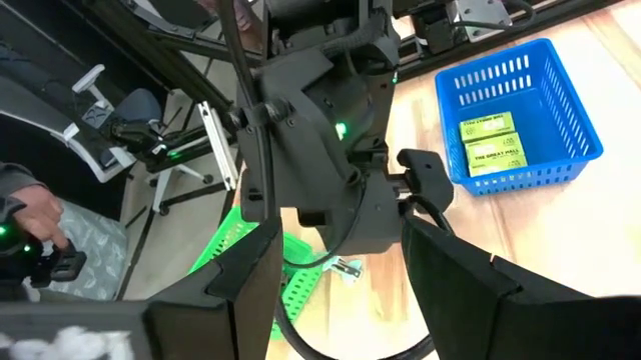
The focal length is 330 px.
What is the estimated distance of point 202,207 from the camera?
2.050 metres

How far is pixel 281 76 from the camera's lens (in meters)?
0.152

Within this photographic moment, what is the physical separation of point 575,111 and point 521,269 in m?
0.288

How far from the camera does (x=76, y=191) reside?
7.116 feet

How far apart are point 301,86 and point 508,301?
0.410 feet

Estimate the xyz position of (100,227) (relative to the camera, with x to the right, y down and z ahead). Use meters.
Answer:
(-1.481, 0.327, 2.189)

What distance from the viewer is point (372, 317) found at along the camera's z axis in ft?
1.076

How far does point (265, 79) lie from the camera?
6.01 inches

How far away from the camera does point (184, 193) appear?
225.3 centimetres

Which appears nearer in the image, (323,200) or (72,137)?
(323,200)

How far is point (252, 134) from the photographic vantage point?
0.169 m

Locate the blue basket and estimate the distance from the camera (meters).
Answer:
(521, 110), 0.359 meters

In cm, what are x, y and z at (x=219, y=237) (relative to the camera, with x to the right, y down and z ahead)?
(-13.1, 7.7, 43.1)

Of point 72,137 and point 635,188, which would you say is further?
point 72,137

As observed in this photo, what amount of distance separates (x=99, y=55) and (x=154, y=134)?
2354mm

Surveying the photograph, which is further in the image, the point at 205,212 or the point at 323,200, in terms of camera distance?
the point at 205,212

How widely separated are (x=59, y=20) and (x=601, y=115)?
120.07 inches

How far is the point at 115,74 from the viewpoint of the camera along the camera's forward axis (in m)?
2.504
